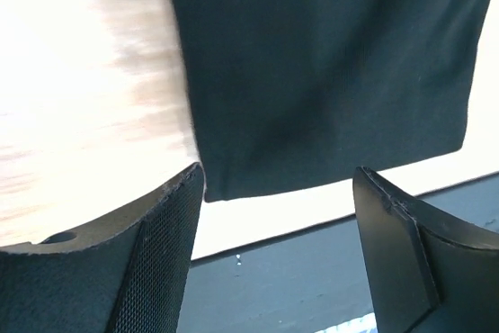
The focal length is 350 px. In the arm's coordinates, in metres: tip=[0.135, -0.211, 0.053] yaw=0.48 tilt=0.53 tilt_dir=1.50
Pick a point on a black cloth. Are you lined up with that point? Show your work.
Black cloth: pixel (330, 26)
Where the gripper would land: (256, 131)
Error right in the picture ≈ 0.038 m
Error up in the picture ≈ 0.052 m
Picture right, in the arm's axes = (cos(yaw), sin(yaw)) = (cos(0.48), sin(0.48)) = (0.887, 0.462)
Picture up, in the arm's axes = (-sin(yaw), cos(yaw)) = (-0.462, 0.887)
Move = error right × picture right + error up × picture up = 0.038 × (0.887, 0.462) + 0.052 × (-0.462, 0.887) = (0.010, 0.064) m
Goal = tip + move = (0.135, -0.211) + (0.010, 0.064) = (0.145, -0.147) m
Distance to move = √(0.010² + 0.064²) = 0.065 m
Lined up (within 0.02 m)? 0.065 ≥ 0.02, so no
